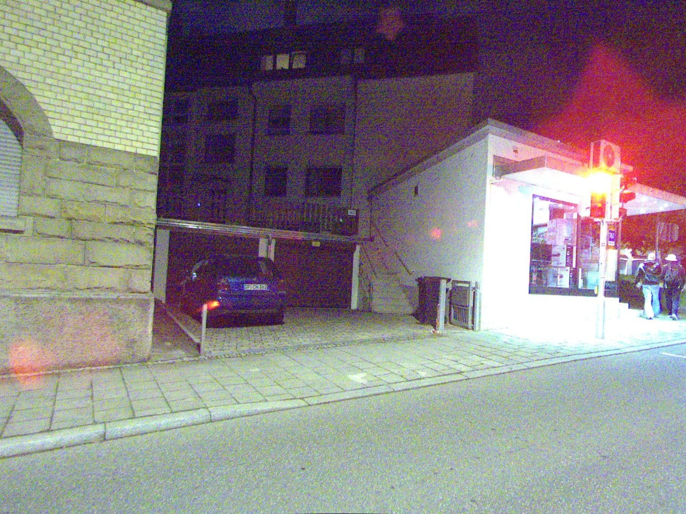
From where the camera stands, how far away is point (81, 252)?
17.3ft

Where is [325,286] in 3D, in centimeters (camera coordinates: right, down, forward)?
(-56, 91, 1352)

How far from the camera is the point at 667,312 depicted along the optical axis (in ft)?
37.6

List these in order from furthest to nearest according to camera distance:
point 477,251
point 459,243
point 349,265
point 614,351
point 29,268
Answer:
point 349,265 → point 459,243 → point 477,251 → point 614,351 → point 29,268

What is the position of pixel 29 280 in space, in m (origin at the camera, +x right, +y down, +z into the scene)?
(-3.71, 0.27, 4.99)

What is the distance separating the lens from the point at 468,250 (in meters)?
9.42

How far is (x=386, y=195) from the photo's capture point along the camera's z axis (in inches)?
588

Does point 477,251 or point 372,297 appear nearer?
point 477,251

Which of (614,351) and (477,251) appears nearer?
(614,351)

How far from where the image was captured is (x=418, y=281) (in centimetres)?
1000

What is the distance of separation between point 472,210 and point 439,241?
1630 millimetres

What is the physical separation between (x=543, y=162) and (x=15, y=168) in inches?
329

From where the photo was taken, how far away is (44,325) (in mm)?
4996

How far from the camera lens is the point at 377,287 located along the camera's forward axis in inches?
511

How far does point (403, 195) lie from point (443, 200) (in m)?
2.77

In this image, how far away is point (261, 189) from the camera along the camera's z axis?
19.3 meters

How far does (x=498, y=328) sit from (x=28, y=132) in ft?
27.1

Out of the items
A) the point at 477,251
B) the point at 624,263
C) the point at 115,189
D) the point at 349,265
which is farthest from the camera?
the point at 624,263

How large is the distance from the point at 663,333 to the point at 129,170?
10.4m

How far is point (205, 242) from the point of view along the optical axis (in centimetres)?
1228

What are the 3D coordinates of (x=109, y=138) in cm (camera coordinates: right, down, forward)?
(-299, -146, 542)

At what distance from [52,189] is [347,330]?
5133 millimetres
